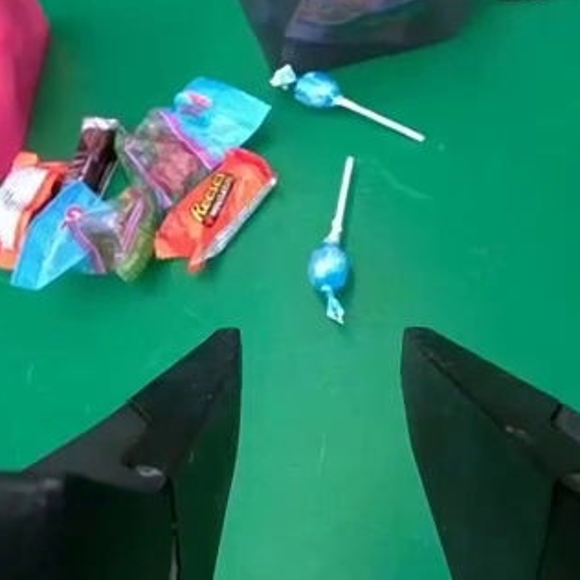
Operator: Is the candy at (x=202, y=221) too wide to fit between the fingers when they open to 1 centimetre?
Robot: Yes
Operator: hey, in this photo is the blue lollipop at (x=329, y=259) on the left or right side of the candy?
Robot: right
